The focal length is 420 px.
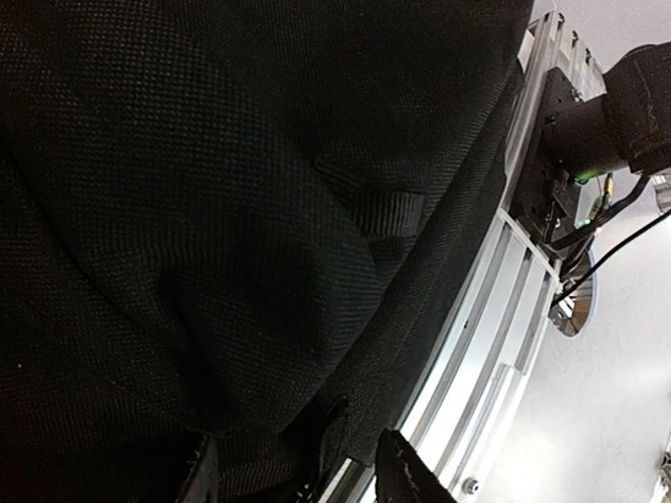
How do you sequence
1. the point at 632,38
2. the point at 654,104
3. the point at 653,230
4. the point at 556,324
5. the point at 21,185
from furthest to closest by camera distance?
the point at 653,230 > the point at 632,38 > the point at 556,324 > the point at 654,104 > the point at 21,185

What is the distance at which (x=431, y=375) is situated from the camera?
233 millimetres

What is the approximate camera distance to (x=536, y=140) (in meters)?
0.31

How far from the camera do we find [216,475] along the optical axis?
87mm

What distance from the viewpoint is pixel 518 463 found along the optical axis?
267 millimetres

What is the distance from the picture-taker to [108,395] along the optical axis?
0.08 m

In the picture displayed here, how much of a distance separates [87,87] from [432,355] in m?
0.22

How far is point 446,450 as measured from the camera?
0.755ft

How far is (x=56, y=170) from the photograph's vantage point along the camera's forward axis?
0.06m

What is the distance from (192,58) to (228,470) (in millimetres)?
91

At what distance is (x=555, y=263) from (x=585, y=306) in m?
0.07

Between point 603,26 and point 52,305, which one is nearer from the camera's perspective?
point 52,305

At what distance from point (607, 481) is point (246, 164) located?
1.606 ft

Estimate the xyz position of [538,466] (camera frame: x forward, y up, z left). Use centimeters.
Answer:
(27.9, -17.2, -16.5)

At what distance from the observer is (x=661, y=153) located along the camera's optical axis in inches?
8.69

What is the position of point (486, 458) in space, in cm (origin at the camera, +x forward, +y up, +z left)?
(24.3, -13.7, -10.2)

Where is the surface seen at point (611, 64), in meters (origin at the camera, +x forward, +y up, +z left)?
(0.391, 0.218, -0.336)

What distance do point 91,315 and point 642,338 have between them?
53.7 cm

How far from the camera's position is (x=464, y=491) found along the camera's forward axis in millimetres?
230

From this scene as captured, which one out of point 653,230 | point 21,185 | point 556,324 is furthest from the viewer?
point 653,230

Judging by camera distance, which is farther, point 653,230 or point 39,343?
point 653,230

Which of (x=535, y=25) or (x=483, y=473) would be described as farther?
(x=535, y=25)

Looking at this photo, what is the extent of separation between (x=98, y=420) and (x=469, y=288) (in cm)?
22.7
